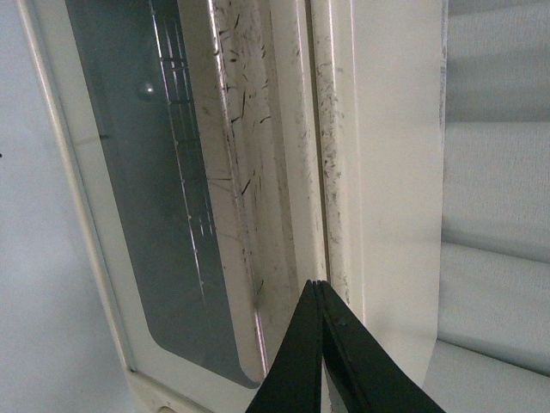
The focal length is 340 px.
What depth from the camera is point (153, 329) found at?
20.5cm

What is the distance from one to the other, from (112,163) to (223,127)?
0.386 feet

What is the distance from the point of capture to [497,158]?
0.241 metres

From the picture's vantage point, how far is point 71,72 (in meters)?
0.175

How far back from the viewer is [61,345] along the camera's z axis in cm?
22.9

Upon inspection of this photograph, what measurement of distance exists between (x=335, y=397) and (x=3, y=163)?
221mm

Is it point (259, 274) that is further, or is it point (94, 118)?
point (94, 118)

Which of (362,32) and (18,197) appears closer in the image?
(362,32)

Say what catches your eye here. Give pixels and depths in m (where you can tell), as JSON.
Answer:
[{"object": "handle", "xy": [344, 172], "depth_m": 0.102}, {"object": "glass", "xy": [146, 188]}]

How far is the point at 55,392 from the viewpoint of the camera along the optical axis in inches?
8.97

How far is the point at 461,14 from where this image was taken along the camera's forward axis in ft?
0.757

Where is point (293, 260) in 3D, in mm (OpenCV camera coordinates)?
(6, 16, 110)

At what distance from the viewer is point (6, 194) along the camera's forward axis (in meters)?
0.199

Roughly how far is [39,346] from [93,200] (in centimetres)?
10.5

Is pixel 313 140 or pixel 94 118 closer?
pixel 313 140

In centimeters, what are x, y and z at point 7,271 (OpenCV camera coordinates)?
(-15.9, 3.6, 20.1)

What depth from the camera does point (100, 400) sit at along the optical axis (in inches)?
10.01

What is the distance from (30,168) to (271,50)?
0.191 m
